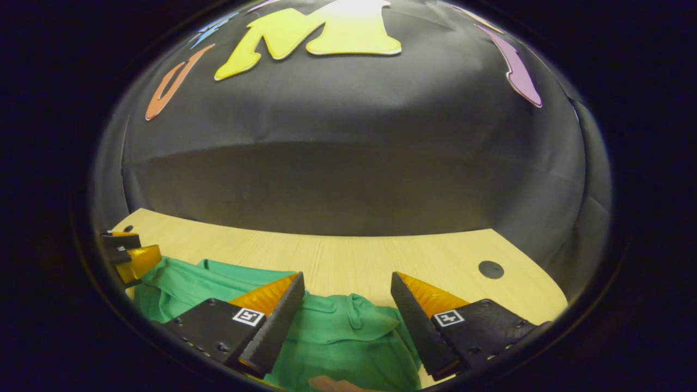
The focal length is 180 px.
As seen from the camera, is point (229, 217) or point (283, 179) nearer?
point (283, 179)

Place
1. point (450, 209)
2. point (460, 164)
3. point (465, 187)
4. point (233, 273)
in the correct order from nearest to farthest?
point (233, 273)
point (460, 164)
point (465, 187)
point (450, 209)

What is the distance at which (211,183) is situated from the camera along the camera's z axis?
0.812 feet

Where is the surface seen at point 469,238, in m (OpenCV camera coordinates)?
(0.255, 0.090, 0.304)

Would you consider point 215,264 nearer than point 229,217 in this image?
Yes

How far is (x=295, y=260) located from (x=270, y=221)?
0.101 metres

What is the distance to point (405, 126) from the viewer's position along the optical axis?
0.207 meters

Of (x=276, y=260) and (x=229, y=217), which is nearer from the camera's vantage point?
(x=276, y=260)

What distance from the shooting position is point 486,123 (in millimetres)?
191

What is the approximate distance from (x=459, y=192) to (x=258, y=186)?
34.2 cm

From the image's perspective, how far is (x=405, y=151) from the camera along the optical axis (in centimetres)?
22.8

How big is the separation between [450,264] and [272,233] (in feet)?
1.067

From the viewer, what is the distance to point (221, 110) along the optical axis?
7.65 inches

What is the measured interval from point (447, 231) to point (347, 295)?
0.838 ft

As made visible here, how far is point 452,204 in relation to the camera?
0.279 metres

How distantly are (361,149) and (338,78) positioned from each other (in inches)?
4.95

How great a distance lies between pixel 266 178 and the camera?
0.247 meters

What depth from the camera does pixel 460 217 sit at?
30.0 centimetres

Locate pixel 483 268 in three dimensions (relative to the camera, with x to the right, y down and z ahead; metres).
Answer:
(0.229, 0.132, 0.211)

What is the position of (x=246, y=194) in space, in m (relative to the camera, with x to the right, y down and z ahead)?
(-0.180, -0.013, 0.262)

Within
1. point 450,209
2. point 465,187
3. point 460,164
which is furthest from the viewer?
point 450,209

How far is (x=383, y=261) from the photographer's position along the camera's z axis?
0.251 m

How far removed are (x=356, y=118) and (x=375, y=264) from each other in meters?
0.235
